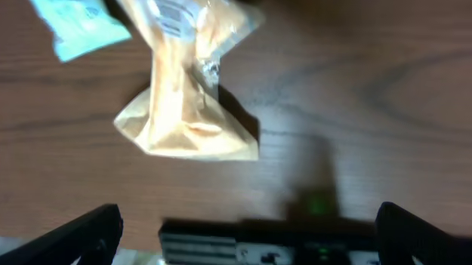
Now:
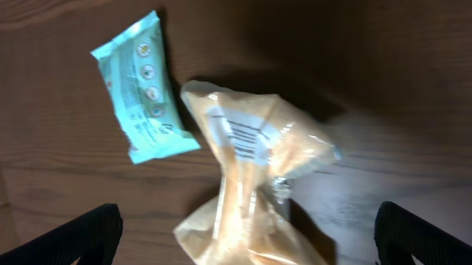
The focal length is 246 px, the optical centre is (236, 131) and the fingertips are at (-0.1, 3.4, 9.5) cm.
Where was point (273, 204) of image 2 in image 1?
[202, 86]
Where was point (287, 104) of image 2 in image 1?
out of view
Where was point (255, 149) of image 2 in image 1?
[180, 27]
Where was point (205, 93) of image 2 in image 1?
out of view
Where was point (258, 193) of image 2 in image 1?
[188, 75]
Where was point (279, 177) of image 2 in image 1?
[207, 62]
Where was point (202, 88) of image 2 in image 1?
out of view
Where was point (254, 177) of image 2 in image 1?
[181, 53]
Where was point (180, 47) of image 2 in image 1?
out of view
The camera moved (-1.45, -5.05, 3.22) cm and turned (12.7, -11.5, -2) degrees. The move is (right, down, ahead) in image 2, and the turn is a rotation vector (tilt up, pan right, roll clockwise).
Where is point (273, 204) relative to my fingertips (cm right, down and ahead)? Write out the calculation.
Same point in image 1: (202, 86)
Lens distortion: small
Corrected for the turn = (202, 86) rotated by (-12.7, 11.5, 2) degrees = (253, 141)
Shift in y = 141 − 204 = -63 px
Pixels from centre = 141 − 131 = 10 px
Depth = (focal length × move down − pixels from centre × move ahead) ÷ shift = (246 × (-5.05) − 10 × 3.22) ÷ (-63) = (-1242.3 − 32.2) ÷ (-63) = -1274.5 ÷ (-63) = 20.2 cm
Right of the camera = (x − centre x) × depth ÷ focal length = (273 − 236) × 20.2 ÷ 246 = 3.0 cm
Down from the camera = (y − centre y) × depth ÷ focal length = (204 − 131) × 20.2 ÷ 246 = 6.0 cm
From the fingertips = (right, down, depth) − fingertips = (3.0, 6.0, 20.2) − (-0.1, 3.4, 9.5) = (3.1, 2.6, 10.7) cm
If I closed now, would that point be between the fingertips? no
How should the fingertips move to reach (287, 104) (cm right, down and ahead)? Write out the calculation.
Same point in image 1: out of view, so can't triangulate
Depth by eye ≈ 17.2 cm
Right of the camera = (x − centre x) × depth ÷ focal length = (287 − 236) × 17.2 ÷ 246 = 3.6 cm
Down from the camera = (y − centre y) × depth ÷ focal length = (104 − 131) × 17.2 ÷ 246 = -1.9 cm
From the fingertips = (right, down, depth) − fingertips = (3.6, -1.9, 17.2) − (-0.1, 3.4, 9.5) = (3.7, -5.3, 7.7) cm
If I closed now, would that point be between the fingertips? no
